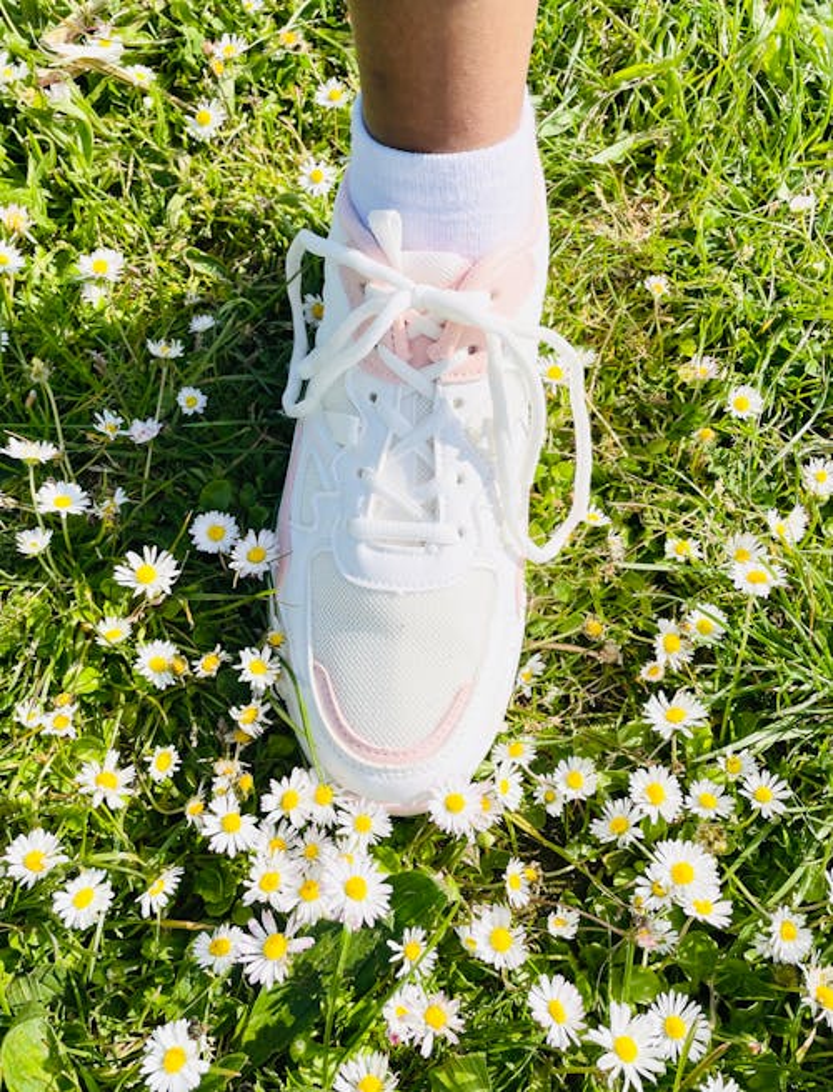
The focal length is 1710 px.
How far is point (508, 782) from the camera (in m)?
0.669
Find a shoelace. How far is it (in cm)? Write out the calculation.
Position in the image: (497, 365)
Endpoints: (287, 259), (587, 479)
Size in pixels = sqrt((587 - 287)**2 + (479 - 259)**2) = 372 px
Actual size ~ 14.5 cm
Depth = focal length * actual size / size in pixels = 1710 * 14.5 / 372 = 66.7 cm
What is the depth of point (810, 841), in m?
0.677
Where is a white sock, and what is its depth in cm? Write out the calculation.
Position in the image: (450, 189)
Endpoints: (345, 180), (542, 192)
Size in pixels = sqrt((542 - 345)**2 + (192 - 180)**2) = 197 px
Actual size ~ 7.3 cm
Depth = focal length * actual size / size in pixels = 1710 * 7.3 / 197 = 63.4 cm
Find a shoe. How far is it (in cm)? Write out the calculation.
Position in the image: (414, 502)
Endpoints: (394, 812), (399, 217)
Size in pixels = sqrt((399 - 394)**2 + (812 - 217)**2) = 595 px
Actual size ~ 23.2 cm
Depth = focal length * actual size / size in pixels = 1710 * 23.2 / 595 = 66.7 cm
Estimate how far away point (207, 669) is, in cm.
67.2
